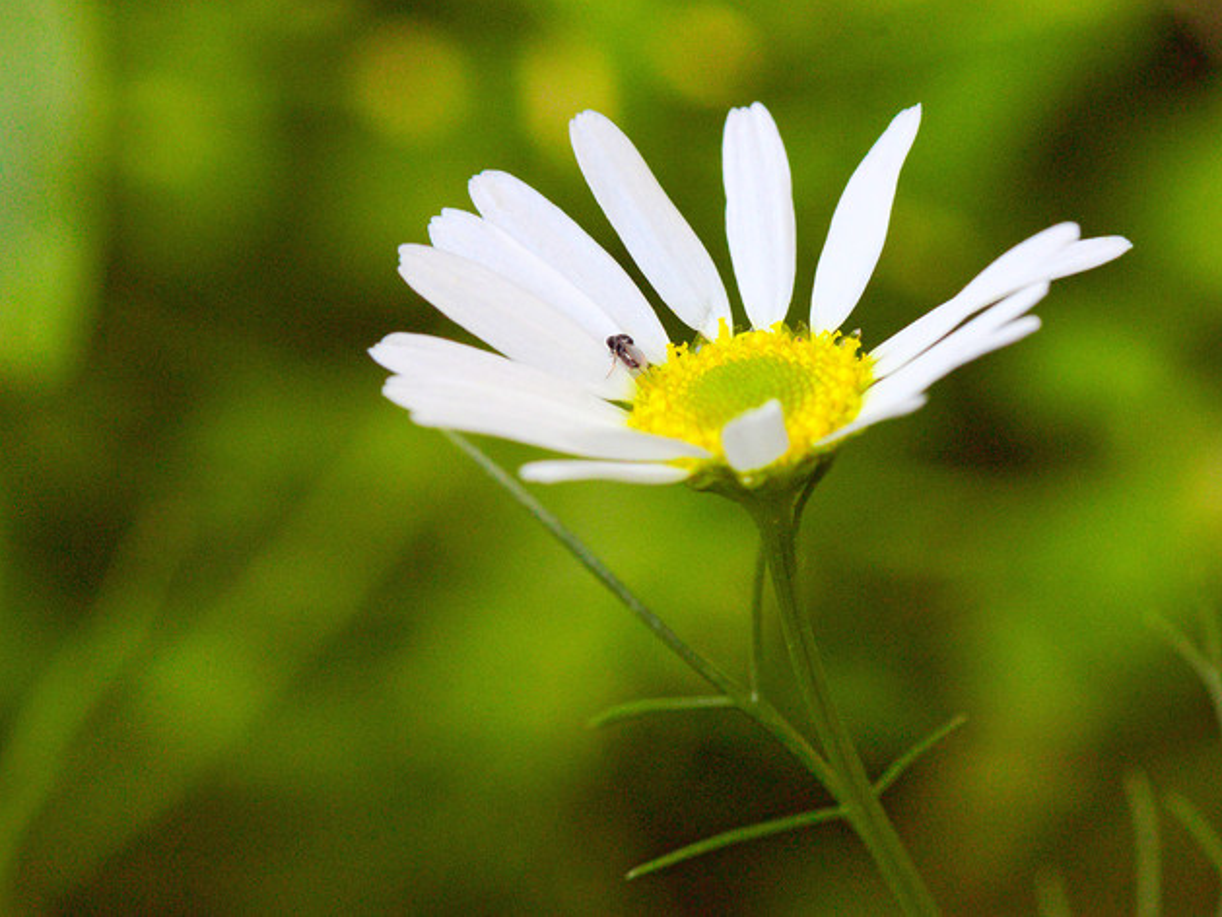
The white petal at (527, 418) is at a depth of 3.9 in.
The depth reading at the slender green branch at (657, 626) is 3.9 in.
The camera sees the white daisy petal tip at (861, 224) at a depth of 4.6 in.
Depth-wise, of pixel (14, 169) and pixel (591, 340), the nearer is pixel (591, 340).
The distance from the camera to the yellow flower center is 4.5 in.
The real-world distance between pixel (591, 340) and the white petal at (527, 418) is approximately 0.7 in.
